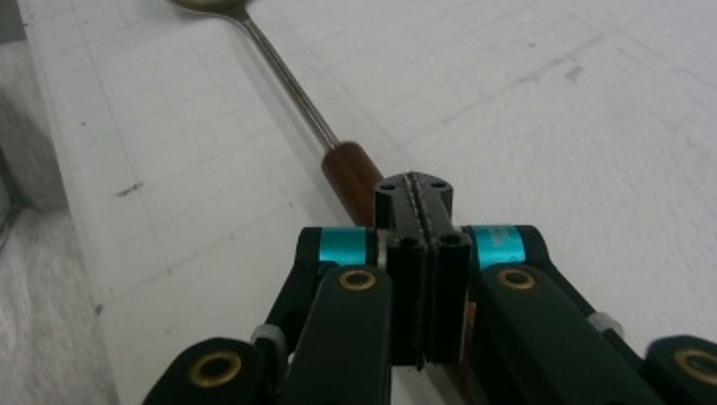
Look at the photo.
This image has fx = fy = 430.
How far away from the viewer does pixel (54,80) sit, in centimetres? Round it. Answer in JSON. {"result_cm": 21}
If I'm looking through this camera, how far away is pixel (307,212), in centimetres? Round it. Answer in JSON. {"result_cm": 16}
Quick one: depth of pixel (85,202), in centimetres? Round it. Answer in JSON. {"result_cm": 17}
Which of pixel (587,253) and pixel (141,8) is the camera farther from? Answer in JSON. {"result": "pixel (141,8)"}
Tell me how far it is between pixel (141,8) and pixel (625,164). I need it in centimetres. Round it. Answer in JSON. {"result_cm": 26}
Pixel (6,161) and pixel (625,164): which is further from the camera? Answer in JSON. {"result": "pixel (6,161)"}
